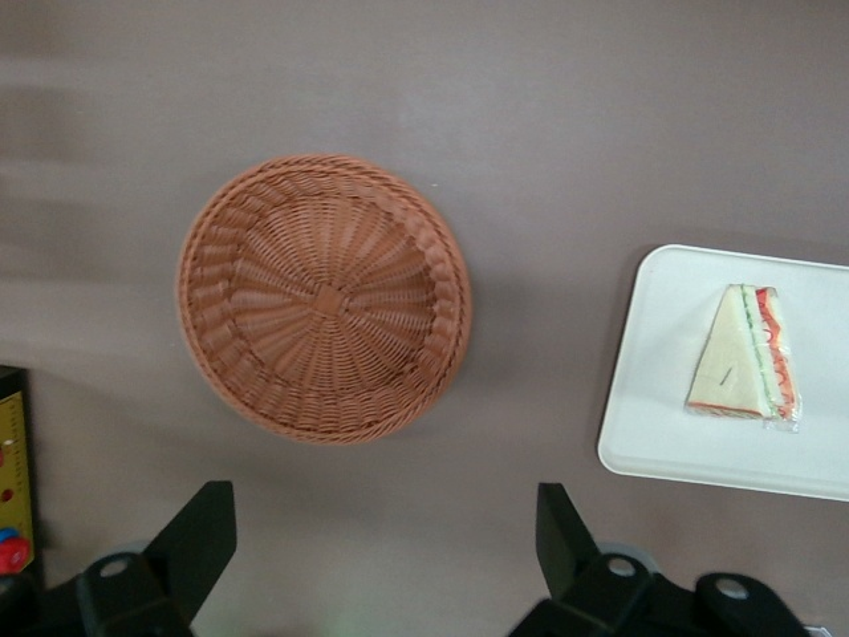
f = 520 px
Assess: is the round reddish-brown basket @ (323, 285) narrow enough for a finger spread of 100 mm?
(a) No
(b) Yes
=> (a) No
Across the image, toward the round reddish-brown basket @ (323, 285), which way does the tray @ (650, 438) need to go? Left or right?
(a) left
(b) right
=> (a) left
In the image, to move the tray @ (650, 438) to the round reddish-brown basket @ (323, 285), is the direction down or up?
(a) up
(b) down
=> (a) up
